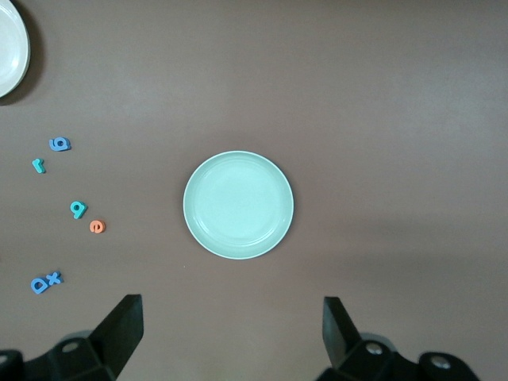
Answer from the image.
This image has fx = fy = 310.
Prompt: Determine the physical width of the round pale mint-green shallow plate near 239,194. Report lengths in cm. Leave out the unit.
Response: 19.8

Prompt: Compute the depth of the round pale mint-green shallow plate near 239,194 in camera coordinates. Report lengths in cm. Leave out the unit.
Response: 57.1

